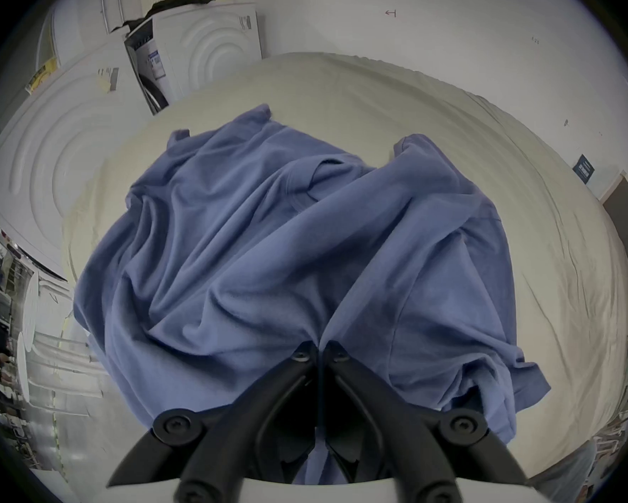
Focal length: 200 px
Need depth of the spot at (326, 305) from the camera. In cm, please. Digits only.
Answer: 13.3
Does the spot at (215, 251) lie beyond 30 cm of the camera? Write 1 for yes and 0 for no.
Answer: 0
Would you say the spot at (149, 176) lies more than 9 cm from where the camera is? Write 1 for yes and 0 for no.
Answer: 1
